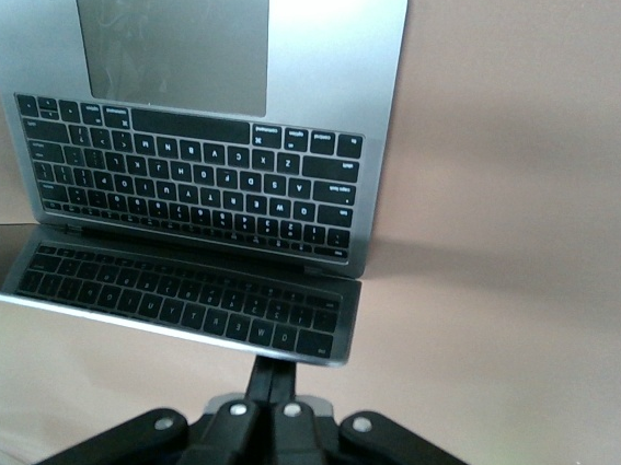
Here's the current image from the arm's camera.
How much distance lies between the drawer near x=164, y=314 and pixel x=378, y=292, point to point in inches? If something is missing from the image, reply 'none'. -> none
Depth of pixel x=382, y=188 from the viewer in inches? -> roughly 12.3 in
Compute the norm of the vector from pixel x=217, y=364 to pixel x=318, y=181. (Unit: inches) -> roughly 9.3 in
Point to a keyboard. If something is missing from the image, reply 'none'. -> x=199, y=173
